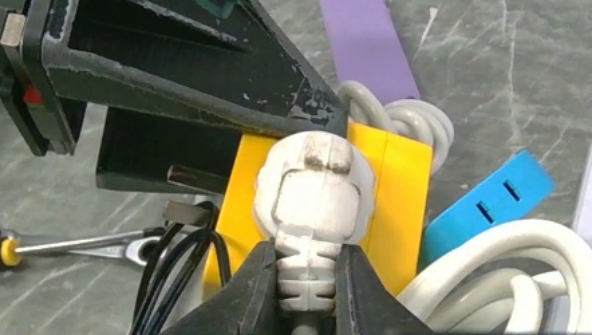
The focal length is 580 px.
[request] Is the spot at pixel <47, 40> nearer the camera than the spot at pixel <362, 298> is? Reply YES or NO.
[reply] NO.
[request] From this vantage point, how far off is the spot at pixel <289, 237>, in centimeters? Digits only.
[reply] 13.0
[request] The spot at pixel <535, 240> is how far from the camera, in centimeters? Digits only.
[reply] 13.7
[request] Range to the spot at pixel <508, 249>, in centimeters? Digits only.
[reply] 14.0
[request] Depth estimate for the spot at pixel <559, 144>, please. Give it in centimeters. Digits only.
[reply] 37.1
